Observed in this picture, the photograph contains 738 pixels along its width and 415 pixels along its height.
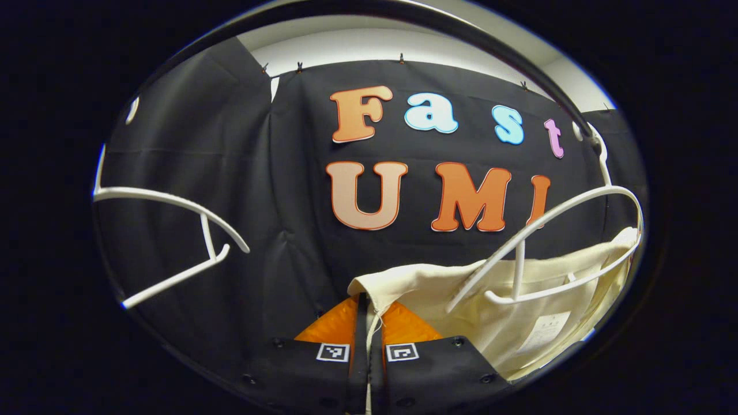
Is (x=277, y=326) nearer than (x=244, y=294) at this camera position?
No

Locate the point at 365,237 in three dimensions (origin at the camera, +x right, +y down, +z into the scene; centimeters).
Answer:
(-2.2, 14.4, 83.6)

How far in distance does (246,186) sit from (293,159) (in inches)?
11.56

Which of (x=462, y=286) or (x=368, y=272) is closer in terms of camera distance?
(x=462, y=286)

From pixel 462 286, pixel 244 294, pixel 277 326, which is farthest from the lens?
pixel 277 326

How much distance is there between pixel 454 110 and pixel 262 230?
1090 mm

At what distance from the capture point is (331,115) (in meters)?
0.76

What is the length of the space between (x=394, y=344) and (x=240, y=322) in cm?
80.8

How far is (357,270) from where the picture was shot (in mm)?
890

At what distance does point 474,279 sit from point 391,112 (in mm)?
834

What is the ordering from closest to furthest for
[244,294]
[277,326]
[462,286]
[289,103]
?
1. [462,286]
2. [244,294]
3. [277,326]
4. [289,103]

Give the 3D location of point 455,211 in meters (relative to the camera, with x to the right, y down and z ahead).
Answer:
(0.363, 0.009, 0.723)

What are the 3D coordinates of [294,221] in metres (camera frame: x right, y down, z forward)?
(-0.377, 0.065, 0.861)

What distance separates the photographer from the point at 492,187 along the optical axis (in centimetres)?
68.4

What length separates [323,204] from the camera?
0.86 m

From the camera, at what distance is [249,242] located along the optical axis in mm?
647

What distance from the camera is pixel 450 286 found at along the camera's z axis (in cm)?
12.7

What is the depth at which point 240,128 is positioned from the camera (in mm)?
574

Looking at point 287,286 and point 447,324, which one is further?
point 287,286

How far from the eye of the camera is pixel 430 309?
0.14 m

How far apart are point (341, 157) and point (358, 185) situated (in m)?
0.16

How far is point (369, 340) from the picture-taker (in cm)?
6.6

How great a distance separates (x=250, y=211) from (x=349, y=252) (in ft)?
1.68
